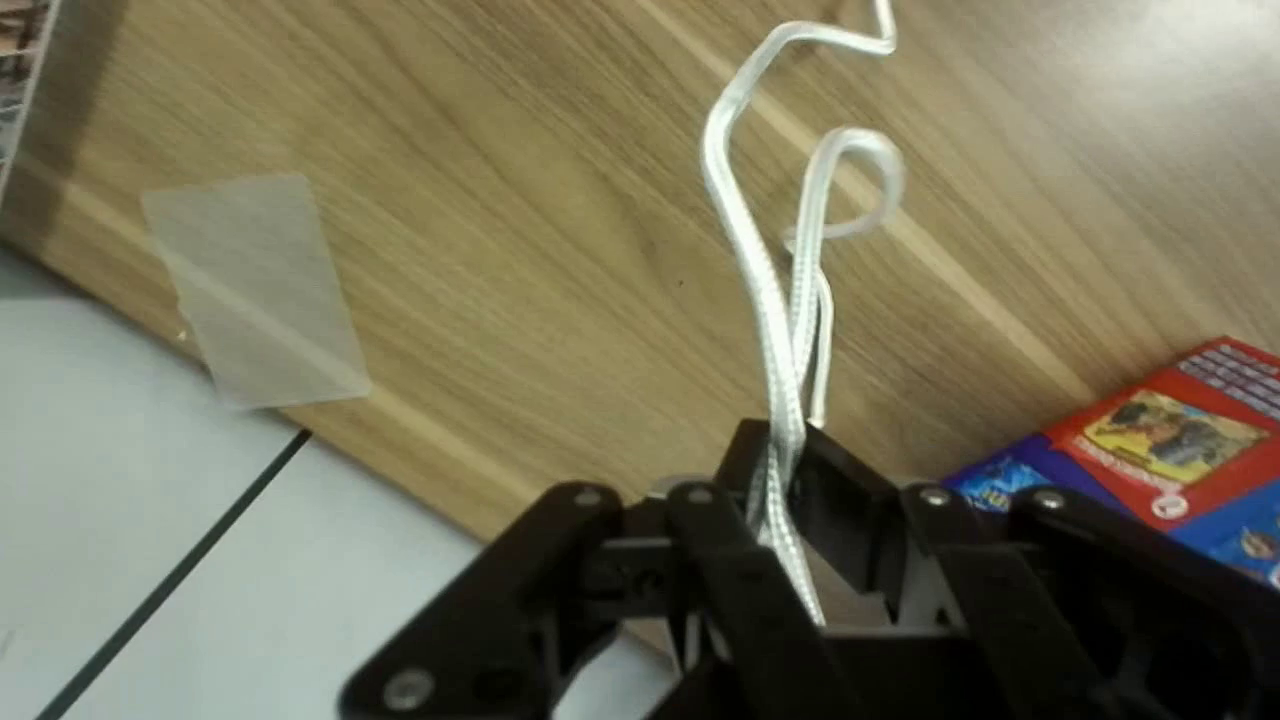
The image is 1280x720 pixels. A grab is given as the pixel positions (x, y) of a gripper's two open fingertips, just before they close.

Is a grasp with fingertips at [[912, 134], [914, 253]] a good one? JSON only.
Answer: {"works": false, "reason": "misses"}

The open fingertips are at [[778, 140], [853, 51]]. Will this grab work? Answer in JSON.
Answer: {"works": false, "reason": "misses"}

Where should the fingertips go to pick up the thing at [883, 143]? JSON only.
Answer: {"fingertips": [[852, 158], [885, 122]]}

